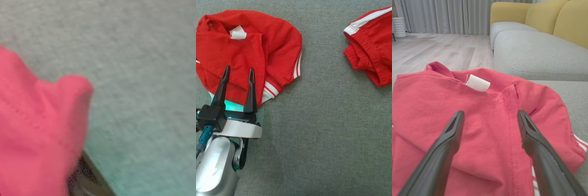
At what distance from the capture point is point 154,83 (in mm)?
116

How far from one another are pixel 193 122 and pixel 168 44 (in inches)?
1.25

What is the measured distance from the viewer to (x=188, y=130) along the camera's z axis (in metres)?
0.11

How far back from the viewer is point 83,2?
0.442ft

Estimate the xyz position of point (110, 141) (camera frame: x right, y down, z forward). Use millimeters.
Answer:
(4, 14, 101)

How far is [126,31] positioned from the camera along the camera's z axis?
0.420ft

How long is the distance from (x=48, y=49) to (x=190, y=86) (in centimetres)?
4.9

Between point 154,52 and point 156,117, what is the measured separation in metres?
0.03

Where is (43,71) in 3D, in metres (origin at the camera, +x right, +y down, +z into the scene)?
(-0.019, -0.010, 0.113)

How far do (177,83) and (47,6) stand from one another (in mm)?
59

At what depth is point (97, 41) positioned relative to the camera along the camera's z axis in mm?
124

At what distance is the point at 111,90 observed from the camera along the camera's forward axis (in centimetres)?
11.2

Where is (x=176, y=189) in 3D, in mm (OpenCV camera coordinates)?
(21, 26, 97)

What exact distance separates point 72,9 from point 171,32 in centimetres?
3.8

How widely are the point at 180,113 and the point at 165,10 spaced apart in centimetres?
4.6

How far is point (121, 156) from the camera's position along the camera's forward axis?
99mm

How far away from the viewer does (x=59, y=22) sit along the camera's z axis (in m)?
0.13

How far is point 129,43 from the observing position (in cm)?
12.4
